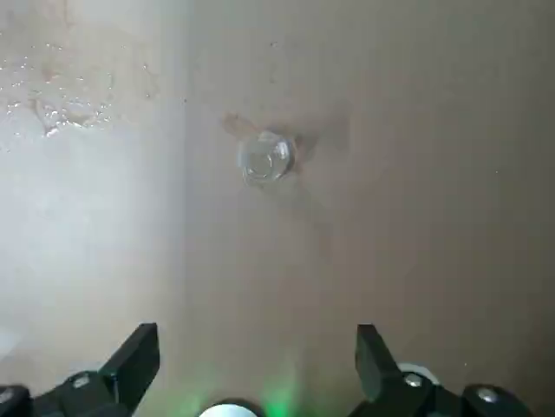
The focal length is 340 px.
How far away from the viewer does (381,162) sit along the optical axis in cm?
57.3

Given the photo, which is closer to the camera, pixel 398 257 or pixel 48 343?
pixel 398 257

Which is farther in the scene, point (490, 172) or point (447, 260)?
point (447, 260)

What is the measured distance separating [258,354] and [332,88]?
512 mm

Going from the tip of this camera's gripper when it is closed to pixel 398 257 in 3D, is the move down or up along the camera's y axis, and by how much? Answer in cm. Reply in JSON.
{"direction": "down", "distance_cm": 3.3}

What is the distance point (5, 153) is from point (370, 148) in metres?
0.62

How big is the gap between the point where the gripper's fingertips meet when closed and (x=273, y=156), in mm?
439

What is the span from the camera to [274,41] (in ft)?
1.73

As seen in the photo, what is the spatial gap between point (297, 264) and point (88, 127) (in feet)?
1.41

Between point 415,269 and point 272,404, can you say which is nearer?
point 415,269

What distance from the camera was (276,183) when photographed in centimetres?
58.2

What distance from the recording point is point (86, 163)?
573 mm

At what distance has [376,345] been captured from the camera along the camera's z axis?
11.6cm

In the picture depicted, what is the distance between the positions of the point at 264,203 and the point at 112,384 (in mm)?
490

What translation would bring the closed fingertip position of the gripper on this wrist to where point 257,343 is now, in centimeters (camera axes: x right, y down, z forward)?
(-3.2, 20.7, 50.0)

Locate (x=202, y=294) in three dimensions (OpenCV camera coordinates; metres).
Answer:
(-0.143, 0.158, 0.631)

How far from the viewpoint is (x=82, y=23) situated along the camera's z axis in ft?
1.71

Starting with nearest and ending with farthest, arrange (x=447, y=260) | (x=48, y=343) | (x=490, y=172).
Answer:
(x=490, y=172) → (x=447, y=260) → (x=48, y=343)

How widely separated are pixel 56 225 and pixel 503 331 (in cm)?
86.4

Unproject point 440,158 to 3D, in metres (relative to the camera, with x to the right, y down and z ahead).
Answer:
(0.276, -0.088, 0.571)

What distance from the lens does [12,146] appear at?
22.28 inches

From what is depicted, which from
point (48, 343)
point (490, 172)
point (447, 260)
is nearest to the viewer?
point (490, 172)

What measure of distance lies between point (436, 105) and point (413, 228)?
211 mm

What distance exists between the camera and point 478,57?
0.53 m

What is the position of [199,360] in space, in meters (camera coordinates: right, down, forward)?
(-0.158, 0.298, 0.664)

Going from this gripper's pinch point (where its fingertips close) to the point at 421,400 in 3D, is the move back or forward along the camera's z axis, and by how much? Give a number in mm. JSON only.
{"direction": "back", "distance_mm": 68}

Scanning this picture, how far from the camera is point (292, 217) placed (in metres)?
0.60
